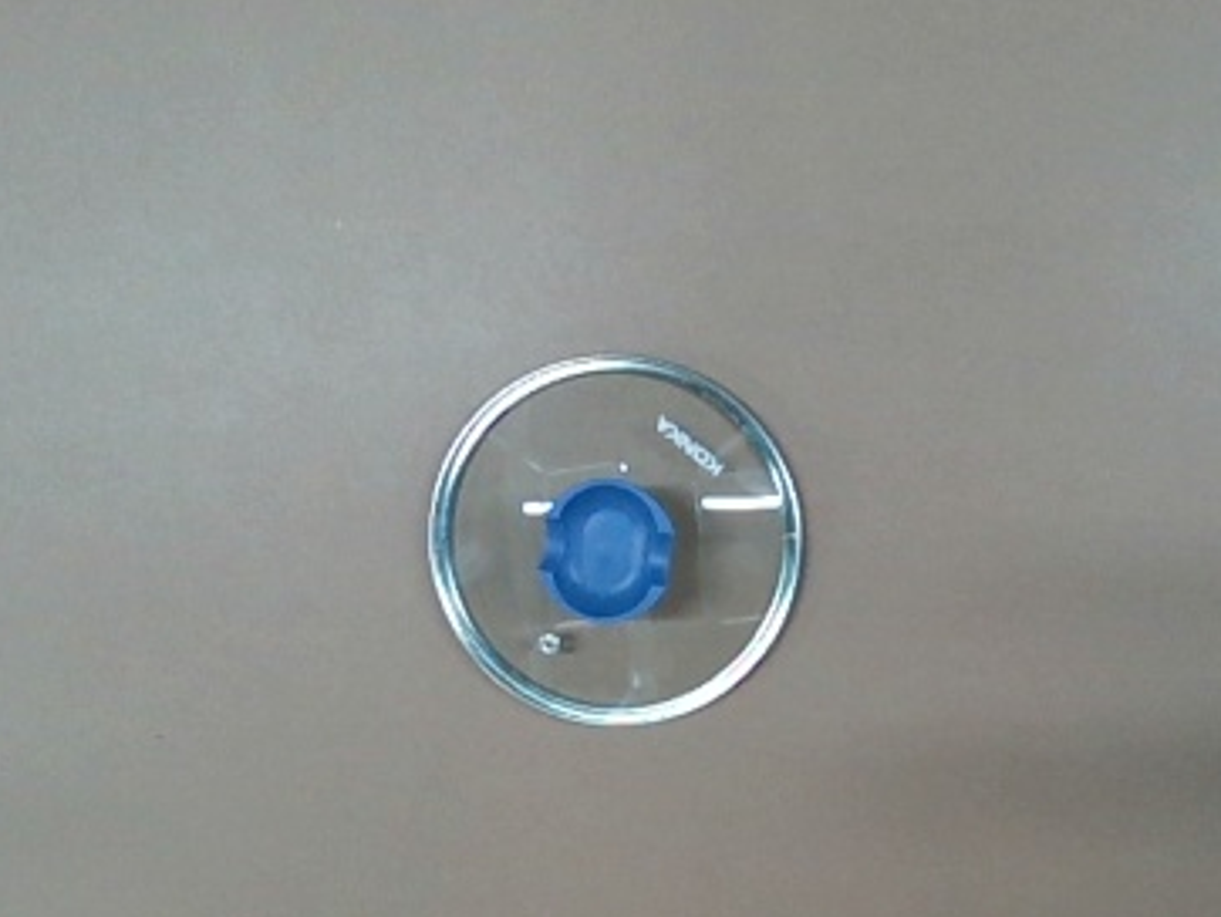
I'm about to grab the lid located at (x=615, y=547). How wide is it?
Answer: About 17.3 cm.
